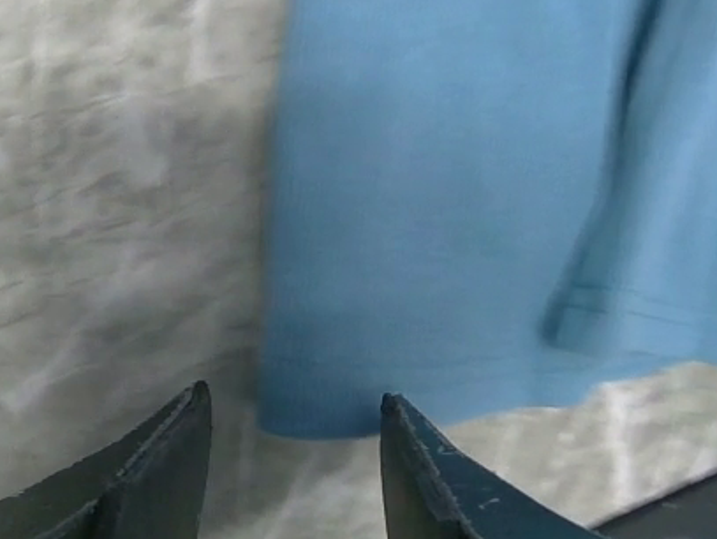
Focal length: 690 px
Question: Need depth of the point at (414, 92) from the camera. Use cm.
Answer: Estimated at 15.7 cm.

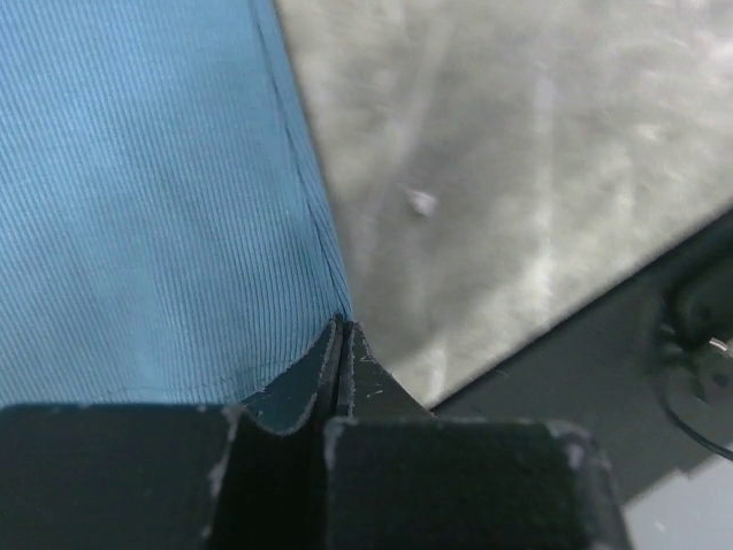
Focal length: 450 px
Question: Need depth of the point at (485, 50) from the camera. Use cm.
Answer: Estimated at 14.0 cm.

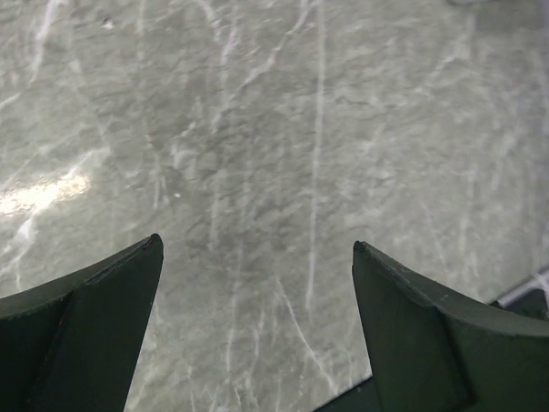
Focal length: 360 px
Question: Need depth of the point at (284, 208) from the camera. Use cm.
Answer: Estimated at 36.1 cm.

